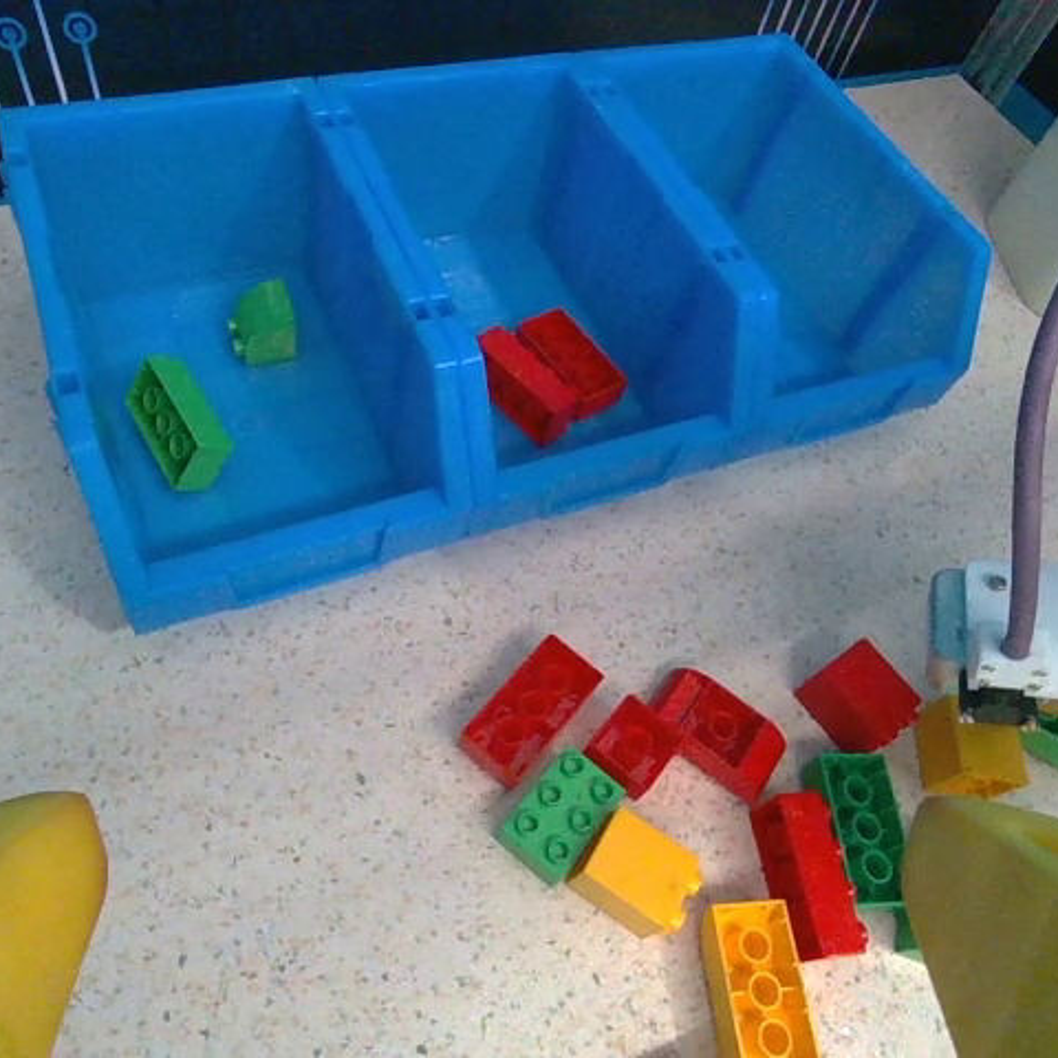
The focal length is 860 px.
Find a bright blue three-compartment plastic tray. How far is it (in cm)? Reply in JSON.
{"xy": [699, 203], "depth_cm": 43.1}
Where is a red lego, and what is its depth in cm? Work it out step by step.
Location: (856, 695)
Opposite edges: (830, 664), (892, 739)
Apparent size = √((892 − 830)² + (739 − 664)²) = 97 px
Real size ≈ 4.2 cm
Depth = focal length × real size / apparent size = 860 × 4.2 / 97 = 37.2 cm
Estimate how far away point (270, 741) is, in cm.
37.1
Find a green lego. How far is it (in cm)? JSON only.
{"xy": [851, 781], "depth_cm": 37.9}
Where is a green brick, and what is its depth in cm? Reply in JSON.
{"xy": [190, 446], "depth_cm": 40.8}
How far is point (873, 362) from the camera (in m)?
0.525
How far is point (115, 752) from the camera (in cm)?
35.9
